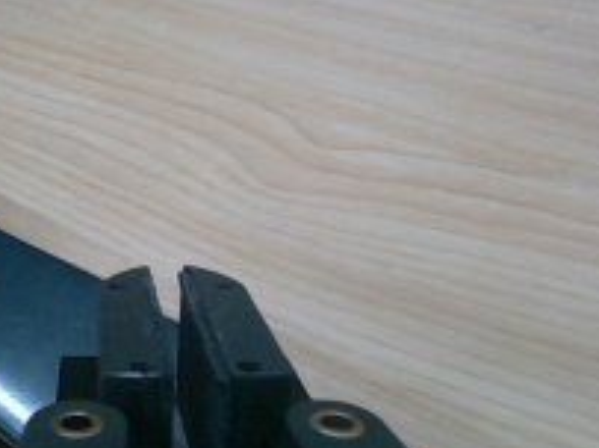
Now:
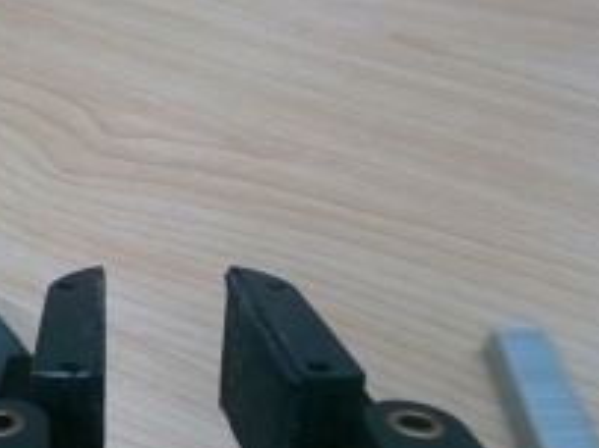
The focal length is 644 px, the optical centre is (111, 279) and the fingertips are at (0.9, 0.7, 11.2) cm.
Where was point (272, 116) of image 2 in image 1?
[520, 126]
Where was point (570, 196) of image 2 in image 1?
out of view
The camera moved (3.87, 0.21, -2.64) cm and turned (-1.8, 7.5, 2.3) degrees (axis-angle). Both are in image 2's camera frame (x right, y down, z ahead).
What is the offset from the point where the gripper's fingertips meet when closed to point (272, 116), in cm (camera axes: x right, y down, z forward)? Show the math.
Match in image 1: (520, 126)
Lens distortion: small
Corrected for the turn = (520, 126) rotated by (1.8, -7.5, -2.3) degrees = (407, 102)
Shift in x = 407 − 272 = 135 px
Pixels from centre = 407 − 111 = 296 px
Depth = (focal length × move right − pixels from centre × move ahead) / shift = (644 × 3.87 − 296 × (-2.64)) / 135 = (2492.28 − (-781.44)) / 135 = 3273.72 / 135 = 24.2 cm
Right of the camera = (x − centre x) × depth / focal length = (272 − 111) × 24.2 / 644 = 6.0 cm
Down from the camera = (y − centre y) × depth / focal length = (116 − 279) × 24.2 / 644 = -6.1 cm
From the fingertips = (right, down, depth) − fingertips = (6.0, -6.1, 24.2) − (0.9, 0.7, 11.2) = (5.1, -6.8, 13.0) cm
Is that point where the fingertips would close? no
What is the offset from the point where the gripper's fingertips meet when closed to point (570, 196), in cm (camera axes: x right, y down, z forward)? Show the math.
Match in image 1: out of view, so can't triangulate
Depth ≈ 20.0 cm
Right of the camera = (x − centre x) × depth / focal length = (570 − 111) × 20.0 / 644 = 14.3 cm
Down from the camera = (y − centre y) × depth / focal length = (196 − 279) × 20.0 / 644 = -2.6 cm
From the fingertips = (right, down, depth) − fingertips = (14.3, -2.6, 20.0) − (0.9, 0.7, 11.2) = (13.4, -3.3, 8.8) cm
Is that point where the fingertips would close? no
